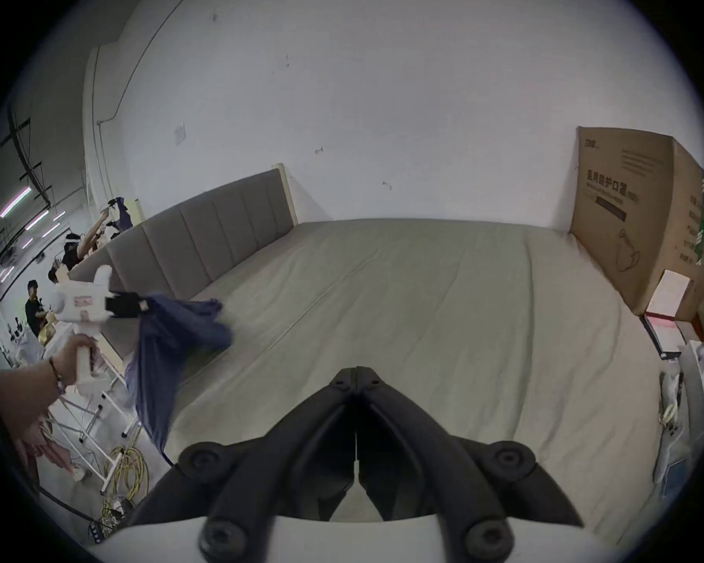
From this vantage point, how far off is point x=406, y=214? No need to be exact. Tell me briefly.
From the viewpoint of this photo, point x=406, y=214 is 102 cm away.
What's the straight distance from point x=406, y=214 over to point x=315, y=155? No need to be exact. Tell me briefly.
The distance separating point x=406, y=214 and point x=315, y=155 is roughly 57 cm.
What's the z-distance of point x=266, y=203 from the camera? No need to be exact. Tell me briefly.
Relative to the camera, point x=266, y=203 sits at a depth of 104 cm.
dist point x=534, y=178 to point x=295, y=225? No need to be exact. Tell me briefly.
Point x=534, y=178 and point x=295, y=225 sit about 129 cm from each other.
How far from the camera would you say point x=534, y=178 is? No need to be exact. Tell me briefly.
Along the camera's viewing axis, point x=534, y=178 is 66 cm out.
